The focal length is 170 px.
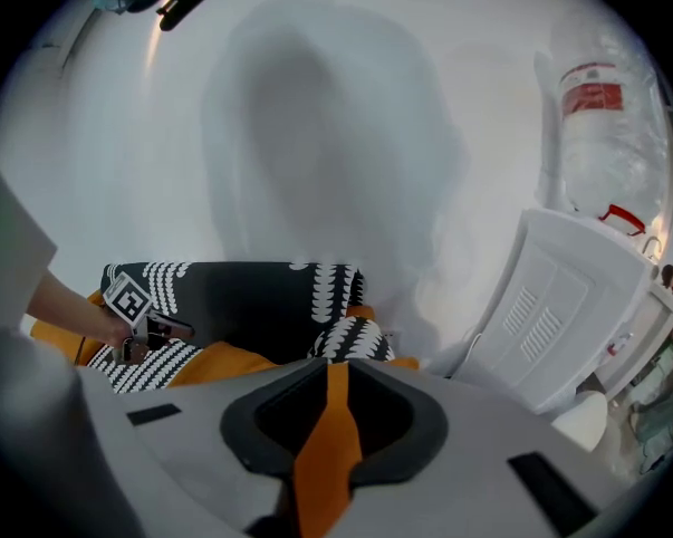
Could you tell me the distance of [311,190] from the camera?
33.3 centimetres

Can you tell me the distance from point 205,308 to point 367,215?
50.7 centimetres

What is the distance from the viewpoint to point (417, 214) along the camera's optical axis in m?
0.33

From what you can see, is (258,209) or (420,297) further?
(420,297)

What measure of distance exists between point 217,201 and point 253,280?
0.737 ft

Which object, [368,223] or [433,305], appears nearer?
[368,223]

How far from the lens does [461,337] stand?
0.47 metres

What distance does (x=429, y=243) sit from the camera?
35.5 cm

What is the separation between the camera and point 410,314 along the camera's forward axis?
0.45 m

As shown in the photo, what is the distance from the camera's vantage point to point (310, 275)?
0.38m

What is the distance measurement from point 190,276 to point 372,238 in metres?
0.53

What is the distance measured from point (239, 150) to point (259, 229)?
0.19 m

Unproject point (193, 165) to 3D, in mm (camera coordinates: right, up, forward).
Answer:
(-366, 267, 318)

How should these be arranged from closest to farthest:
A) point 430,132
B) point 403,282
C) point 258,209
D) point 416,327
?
point 430,132 < point 258,209 < point 403,282 < point 416,327

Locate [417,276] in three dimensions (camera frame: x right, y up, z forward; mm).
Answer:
(203, -18, 396)

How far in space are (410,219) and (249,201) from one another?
1.193 feet

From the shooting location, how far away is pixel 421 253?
36.8 cm

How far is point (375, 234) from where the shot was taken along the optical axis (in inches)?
14.25

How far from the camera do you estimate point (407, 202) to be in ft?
1.05

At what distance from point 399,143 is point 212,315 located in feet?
2.05

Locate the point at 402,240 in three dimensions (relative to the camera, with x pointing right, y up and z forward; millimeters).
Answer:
(147, 64, 360)

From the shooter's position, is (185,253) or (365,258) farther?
(185,253)

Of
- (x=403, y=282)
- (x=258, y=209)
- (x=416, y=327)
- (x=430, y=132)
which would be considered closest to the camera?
(x=430, y=132)
